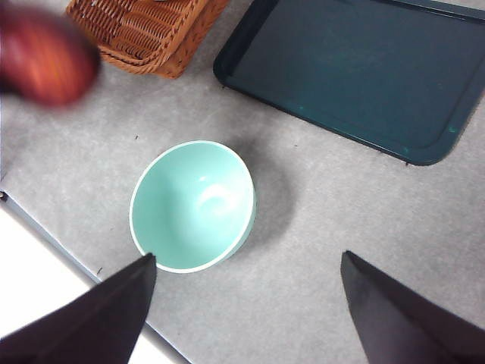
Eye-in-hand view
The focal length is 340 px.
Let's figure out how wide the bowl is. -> about 10.8cm
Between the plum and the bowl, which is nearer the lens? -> the plum
